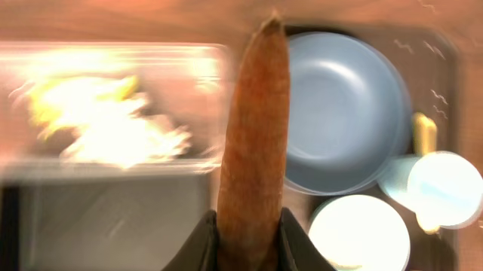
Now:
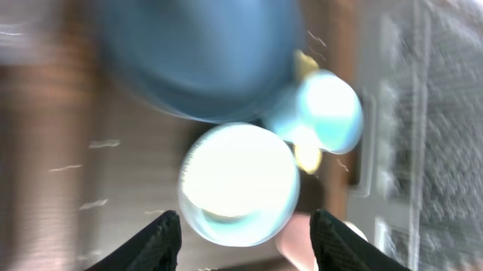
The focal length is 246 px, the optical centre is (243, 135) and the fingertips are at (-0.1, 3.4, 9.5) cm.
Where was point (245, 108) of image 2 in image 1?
[365, 179]
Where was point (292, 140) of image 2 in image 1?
[410, 208]
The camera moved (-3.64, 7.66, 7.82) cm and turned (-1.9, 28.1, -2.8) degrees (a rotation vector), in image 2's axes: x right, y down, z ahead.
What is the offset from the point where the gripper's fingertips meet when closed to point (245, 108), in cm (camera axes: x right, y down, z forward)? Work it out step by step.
Same point in image 1: (365, 179)
Lens distortion: small
With the camera's turn undone = (365, 179) rotated by (1.9, -28.1, 2.8) degrees = (234, 169)
Parallax in y = 169 - 108 = 61 px
Pixels from centre = 169 - 135 = 34 px
Depth = (focal length · move down - pixels from centre · move ahead) / parallax = (246 · 7.66 - 34 · 7.82) / 61 = (1884.36 - 265.88) / 61 = 1618.48 / 61 = 26.5 cm
Right of the camera = (x - centre x) · depth / focal length = (245 - 243) · 26.5 / 246 = 0.2 cm
Down from the camera = (y - centre y) · depth / focal length = (108 - 135) · 26.5 / 246 = -2.9 cm
From the fingertips = (right, down, depth) - fingertips = (0.2, -2.9, 26.5) - (-0.1, 3.4, 9.5) = (0.3, -6.3, 17.0) cm
Would the fingertips close on that exact spot? no
